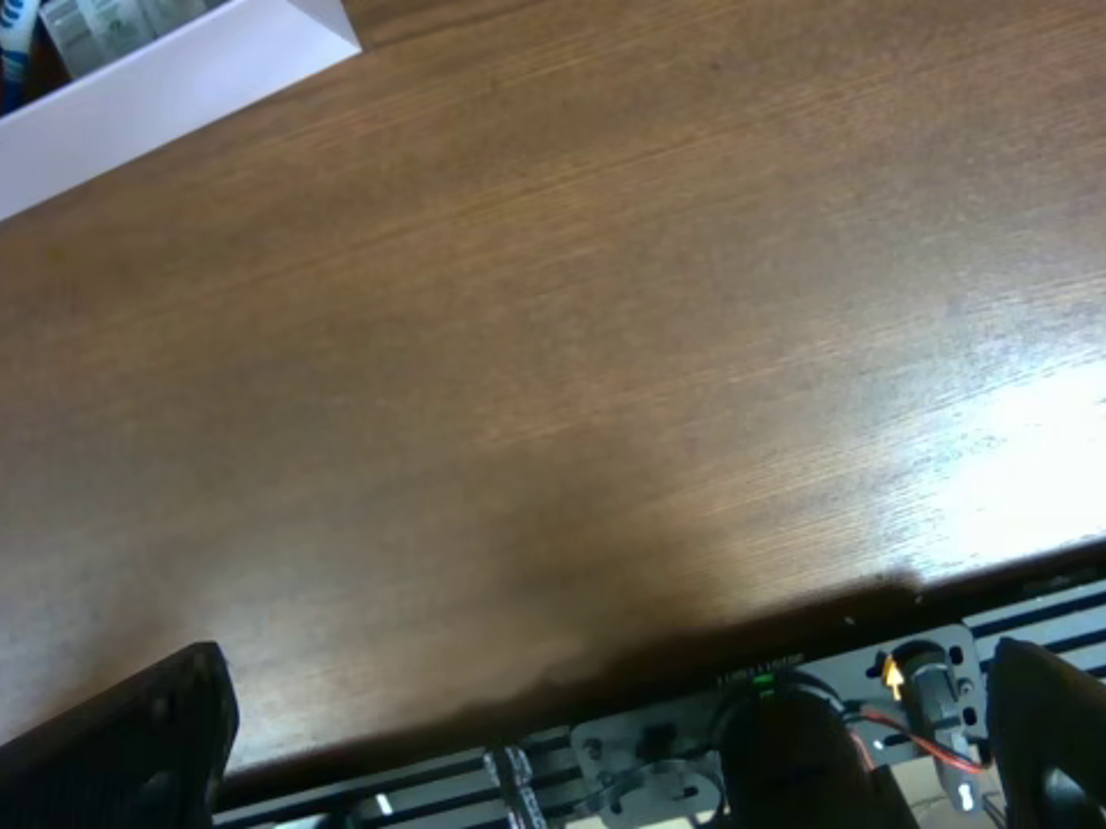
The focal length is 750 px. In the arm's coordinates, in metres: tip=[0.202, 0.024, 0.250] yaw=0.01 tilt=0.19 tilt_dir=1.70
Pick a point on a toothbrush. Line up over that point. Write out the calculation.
Toothbrush: at (12, 65)
Going straight down, the gripper lands at: (608, 354)
Error right in the picture ≈ -0.253 m
Error up in the picture ≈ 0.125 m
Picture right, in the arm's axes = (cos(yaw), sin(yaw)) = (cos(0.01), sin(0.01)) = (1.000, 0.010)
Picture up, in the arm's axes = (-sin(yaw), cos(yaw)) = (-0.010, 1.000)
Move = error right × picture right + error up × picture up = -0.253 × (1.000, 0.010) + 0.125 × (-0.010, 1.000) = (-0.254, 0.122) m
Target = tip + move = (0.202, 0.024) + (-0.254, 0.122) = (-0.052, 0.146) m
Length of the move = √((-0.254)² + 0.122²) = 0.282 m
Lined up to begin with (within 0.02 m)? 0.282 ≥ 0.02, so no
